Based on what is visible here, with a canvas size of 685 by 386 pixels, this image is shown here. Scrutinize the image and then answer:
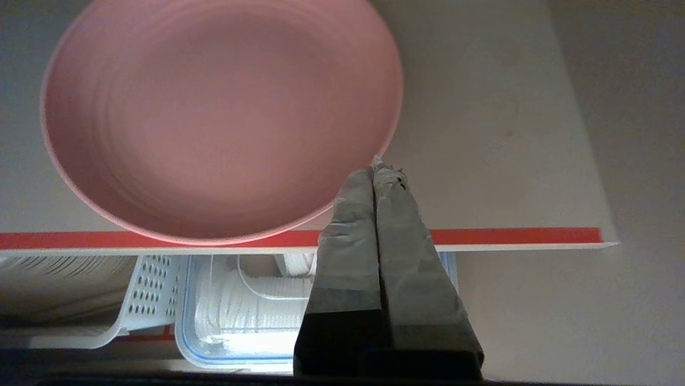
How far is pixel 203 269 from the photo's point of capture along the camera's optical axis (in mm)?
388

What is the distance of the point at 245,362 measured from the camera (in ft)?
1.156

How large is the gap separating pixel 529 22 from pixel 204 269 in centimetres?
39.0

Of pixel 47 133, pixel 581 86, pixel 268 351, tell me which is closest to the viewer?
pixel 47 133

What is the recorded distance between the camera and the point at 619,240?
18.9cm

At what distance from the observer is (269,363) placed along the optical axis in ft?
1.159

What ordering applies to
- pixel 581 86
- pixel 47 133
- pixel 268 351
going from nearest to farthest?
pixel 47 133 < pixel 581 86 < pixel 268 351

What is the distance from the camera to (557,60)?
0.240 meters

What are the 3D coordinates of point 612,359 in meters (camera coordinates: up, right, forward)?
(-0.095, 0.156, 0.197)

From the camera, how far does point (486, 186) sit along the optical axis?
8.41 inches

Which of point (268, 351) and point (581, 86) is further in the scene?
point (268, 351)

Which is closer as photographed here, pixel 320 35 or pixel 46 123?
pixel 46 123

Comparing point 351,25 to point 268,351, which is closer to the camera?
point 351,25

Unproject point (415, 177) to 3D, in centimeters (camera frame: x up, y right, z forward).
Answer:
(1.1, 4.4, 21.5)

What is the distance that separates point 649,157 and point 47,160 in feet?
1.108

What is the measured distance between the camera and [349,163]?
0.659 ft

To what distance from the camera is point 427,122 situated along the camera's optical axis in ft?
0.753

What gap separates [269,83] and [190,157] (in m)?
0.073

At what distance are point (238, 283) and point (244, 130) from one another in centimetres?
22.2

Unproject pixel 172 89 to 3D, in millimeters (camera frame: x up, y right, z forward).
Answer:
(69, -113, 226)

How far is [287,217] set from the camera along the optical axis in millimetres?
181

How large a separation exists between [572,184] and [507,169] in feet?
0.136

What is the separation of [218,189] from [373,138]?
95 millimetres
